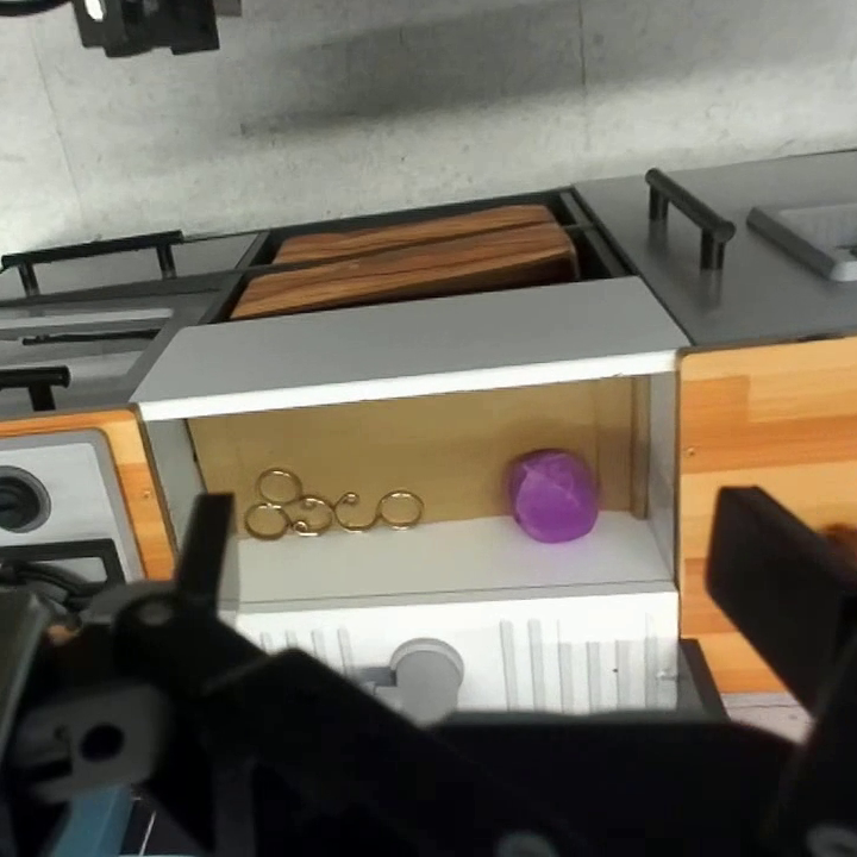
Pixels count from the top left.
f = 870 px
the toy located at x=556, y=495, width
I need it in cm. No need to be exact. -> 6
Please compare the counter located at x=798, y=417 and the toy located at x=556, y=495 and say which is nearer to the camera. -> counter
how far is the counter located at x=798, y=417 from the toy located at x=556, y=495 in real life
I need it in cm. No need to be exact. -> 17
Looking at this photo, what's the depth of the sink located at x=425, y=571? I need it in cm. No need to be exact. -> 63
